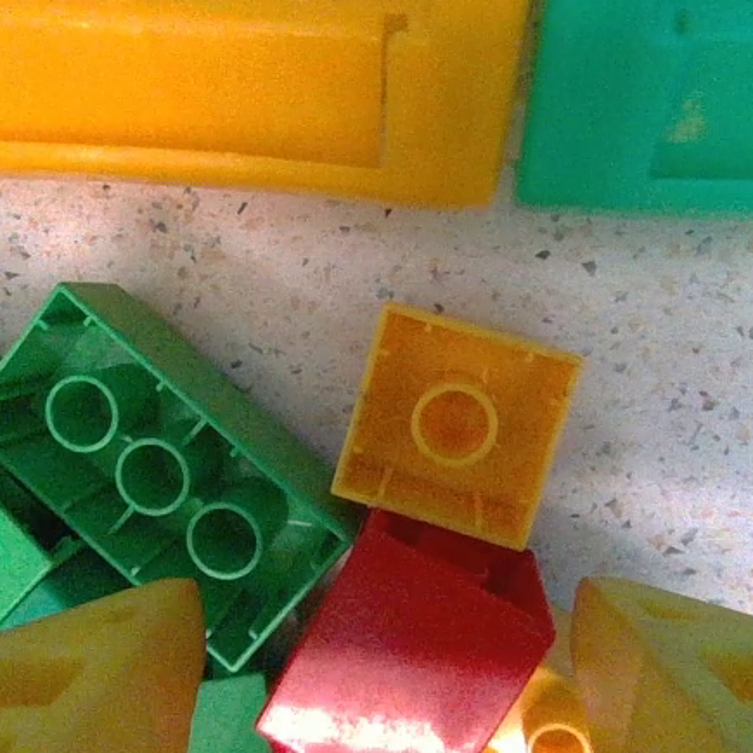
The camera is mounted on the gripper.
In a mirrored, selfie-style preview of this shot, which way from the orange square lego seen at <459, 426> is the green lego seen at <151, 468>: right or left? right
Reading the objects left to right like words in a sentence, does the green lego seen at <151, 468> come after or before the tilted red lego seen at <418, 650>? before
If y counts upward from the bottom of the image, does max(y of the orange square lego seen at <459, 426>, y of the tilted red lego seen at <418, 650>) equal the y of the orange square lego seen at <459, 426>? yes
